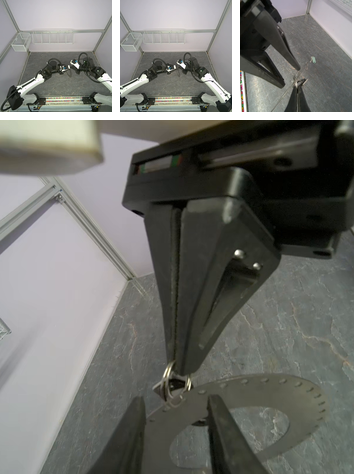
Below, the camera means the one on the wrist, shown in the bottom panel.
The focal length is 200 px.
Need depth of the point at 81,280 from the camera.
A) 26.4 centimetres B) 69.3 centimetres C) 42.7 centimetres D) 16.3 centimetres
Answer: B
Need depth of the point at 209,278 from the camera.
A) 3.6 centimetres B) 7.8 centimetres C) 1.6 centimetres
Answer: B
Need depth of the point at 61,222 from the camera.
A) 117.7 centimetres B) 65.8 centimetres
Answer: B
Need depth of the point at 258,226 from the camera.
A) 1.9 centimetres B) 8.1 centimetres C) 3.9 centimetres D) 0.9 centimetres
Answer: B
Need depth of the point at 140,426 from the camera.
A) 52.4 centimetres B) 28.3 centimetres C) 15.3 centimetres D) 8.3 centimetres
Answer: D
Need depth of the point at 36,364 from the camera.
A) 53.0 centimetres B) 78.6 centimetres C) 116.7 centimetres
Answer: A
